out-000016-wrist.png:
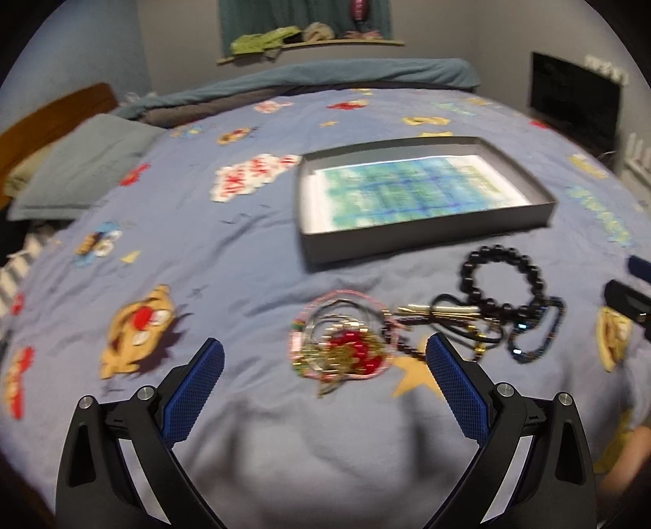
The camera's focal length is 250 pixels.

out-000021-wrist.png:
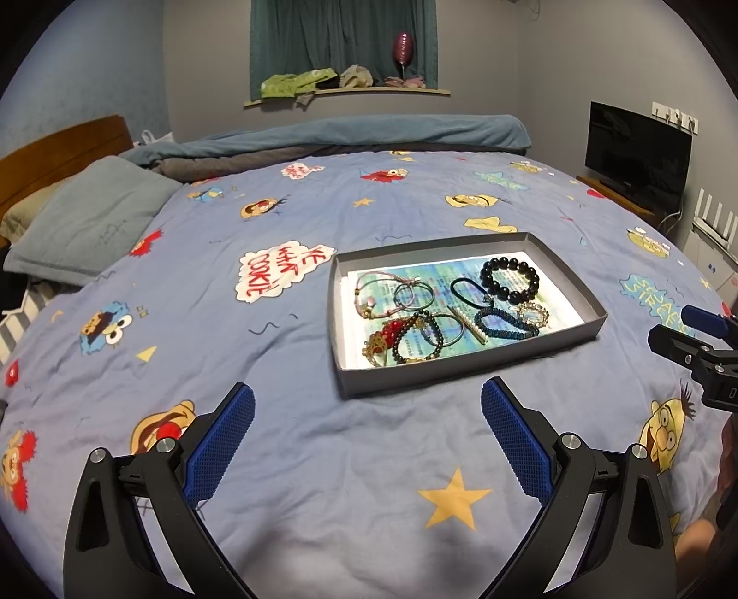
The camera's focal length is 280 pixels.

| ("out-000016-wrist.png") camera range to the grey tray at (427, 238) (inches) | 8 |
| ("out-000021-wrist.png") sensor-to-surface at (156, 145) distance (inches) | 33 |
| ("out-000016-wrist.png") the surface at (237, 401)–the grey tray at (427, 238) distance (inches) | 8 |
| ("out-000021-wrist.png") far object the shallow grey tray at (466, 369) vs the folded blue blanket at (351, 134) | folded blue blanket |
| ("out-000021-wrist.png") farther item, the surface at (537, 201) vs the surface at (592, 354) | surface at (537, 201) |
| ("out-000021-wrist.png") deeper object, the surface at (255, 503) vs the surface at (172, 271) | surface at (172, 271) |
